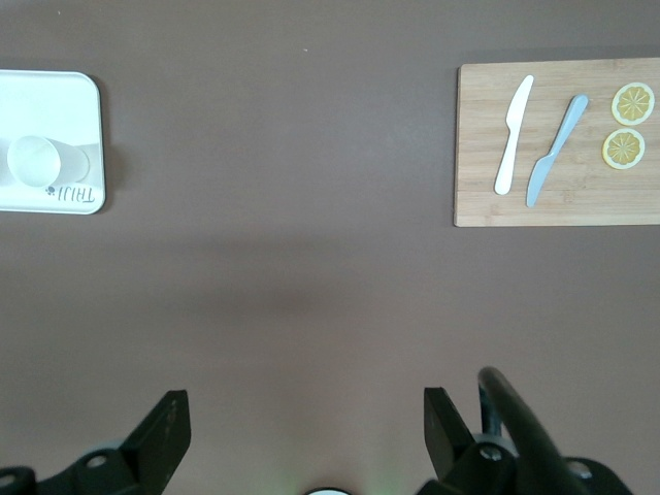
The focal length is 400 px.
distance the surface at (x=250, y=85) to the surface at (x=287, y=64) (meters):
0.065
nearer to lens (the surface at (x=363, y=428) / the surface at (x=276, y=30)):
surface at (x=276, y=30)
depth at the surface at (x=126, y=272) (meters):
0.673
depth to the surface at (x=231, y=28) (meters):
0.600
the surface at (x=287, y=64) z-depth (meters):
0.604
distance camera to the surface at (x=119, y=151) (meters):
0.640
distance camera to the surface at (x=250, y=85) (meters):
0.612
